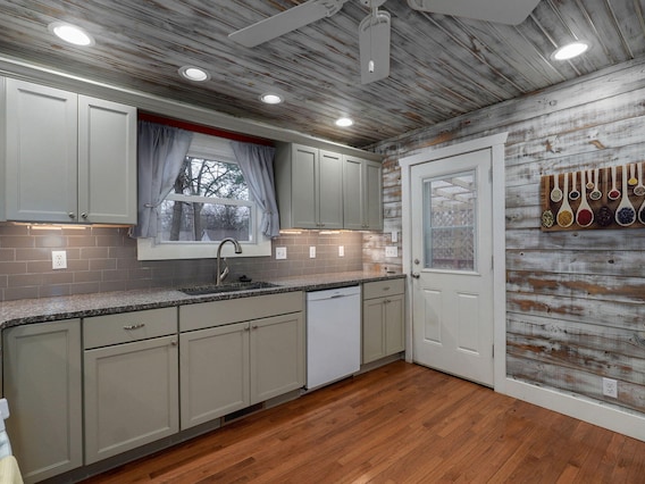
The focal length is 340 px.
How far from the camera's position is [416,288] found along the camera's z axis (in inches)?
139

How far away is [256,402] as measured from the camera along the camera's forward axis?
249 cm

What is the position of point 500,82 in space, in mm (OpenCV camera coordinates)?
(1308, -1175, 2491)

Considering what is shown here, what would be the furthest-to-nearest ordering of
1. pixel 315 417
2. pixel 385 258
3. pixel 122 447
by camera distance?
pixel 385 258 > pixel 315 417 > pixel 122 447

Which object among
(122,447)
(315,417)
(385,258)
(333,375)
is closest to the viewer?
(122,447)

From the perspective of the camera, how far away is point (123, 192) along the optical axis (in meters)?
2.24

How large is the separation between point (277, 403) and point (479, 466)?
147 cm

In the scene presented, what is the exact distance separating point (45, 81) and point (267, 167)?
167 cm

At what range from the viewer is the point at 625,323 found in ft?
7.33

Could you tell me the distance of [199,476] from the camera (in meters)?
1.90

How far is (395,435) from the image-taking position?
2.27 metres

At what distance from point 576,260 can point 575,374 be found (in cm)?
83

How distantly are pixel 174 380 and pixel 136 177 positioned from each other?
4.47 feet

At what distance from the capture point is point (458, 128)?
3157mm

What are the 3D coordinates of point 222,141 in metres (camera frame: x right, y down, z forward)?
(-0.89, -0.89, 3.00)

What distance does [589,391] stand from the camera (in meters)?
2.40

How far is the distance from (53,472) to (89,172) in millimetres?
1658

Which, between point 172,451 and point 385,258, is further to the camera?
point 385,258

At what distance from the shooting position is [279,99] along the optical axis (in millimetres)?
2739

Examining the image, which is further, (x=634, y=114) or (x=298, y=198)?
(x=298, y=198)

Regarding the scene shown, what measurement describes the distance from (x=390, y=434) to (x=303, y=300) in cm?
114

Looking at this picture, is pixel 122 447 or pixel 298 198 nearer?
pixel 122 447

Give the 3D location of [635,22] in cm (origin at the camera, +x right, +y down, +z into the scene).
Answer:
(170, -119, 183)
